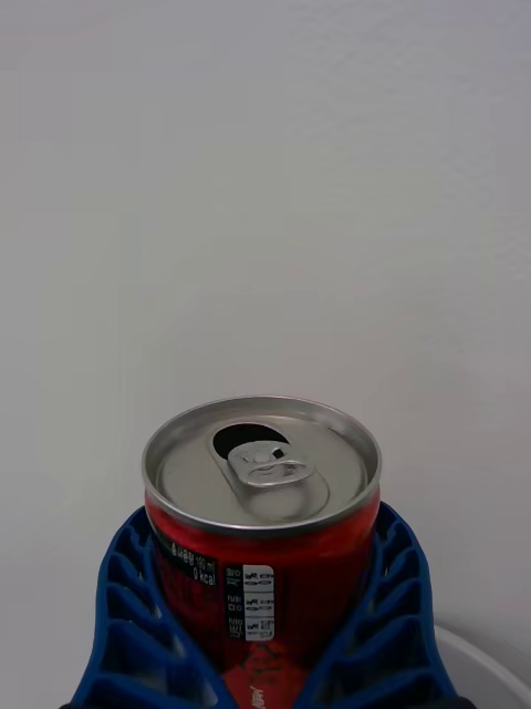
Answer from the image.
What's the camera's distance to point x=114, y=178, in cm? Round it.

~21 centimeters.

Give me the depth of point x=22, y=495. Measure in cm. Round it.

~29 centimeters.

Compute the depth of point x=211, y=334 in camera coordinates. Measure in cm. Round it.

~22 centimeters.

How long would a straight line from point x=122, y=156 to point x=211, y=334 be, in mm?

~98 millimeters.

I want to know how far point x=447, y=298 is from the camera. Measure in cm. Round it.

~20 centimeters.

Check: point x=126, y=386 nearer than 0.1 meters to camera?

No.

